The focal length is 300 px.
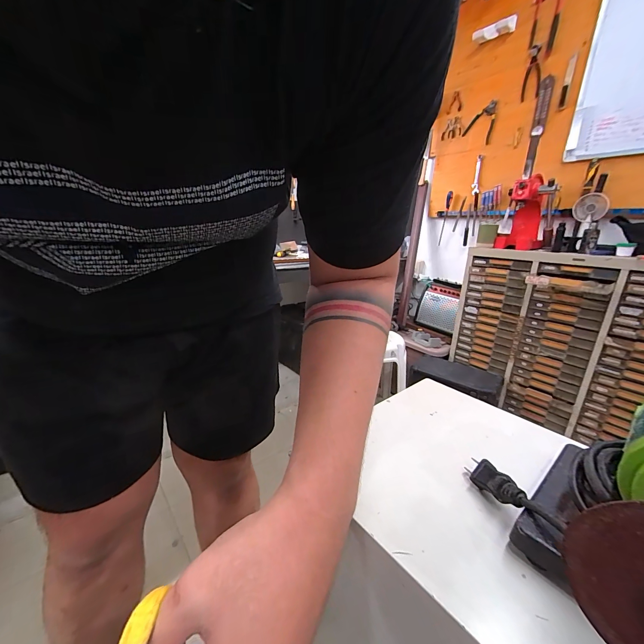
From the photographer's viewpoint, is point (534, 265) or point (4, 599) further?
point (534, 265)

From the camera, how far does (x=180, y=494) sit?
1.009 metres

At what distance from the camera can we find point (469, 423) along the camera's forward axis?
38.3 centimetres

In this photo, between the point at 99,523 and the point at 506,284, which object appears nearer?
the point at 99,523

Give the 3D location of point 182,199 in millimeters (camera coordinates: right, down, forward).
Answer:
(-91, -80, 194)

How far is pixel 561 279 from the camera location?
43.26 inches

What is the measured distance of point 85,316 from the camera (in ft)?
1.079

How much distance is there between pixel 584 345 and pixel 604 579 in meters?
1.293

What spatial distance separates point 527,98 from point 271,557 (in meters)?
2.000

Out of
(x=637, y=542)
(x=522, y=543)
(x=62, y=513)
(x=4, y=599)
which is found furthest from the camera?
(x=4, y=599)

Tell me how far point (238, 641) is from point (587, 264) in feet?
4.663

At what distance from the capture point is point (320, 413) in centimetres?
24.3

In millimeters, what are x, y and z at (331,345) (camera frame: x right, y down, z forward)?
(9, 22, 278)

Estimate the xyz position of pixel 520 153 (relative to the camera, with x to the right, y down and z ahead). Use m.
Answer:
(0.964, -0.822, 1.446)

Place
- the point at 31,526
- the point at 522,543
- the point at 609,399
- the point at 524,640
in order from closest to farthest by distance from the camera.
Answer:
the point at 524,640, the point at 522,543, the point at 31,526, the point at 609,399

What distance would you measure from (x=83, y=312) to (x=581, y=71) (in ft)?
6.316

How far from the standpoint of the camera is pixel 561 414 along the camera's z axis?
1.171 m

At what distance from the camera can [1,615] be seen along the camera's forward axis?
75.9 cm

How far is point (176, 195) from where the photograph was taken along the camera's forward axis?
0.190 m

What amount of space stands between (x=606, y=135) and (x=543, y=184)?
0.996ft

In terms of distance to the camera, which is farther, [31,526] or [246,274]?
[31,526]

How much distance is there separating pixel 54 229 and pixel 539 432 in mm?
504

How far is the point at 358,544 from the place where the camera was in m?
0.242
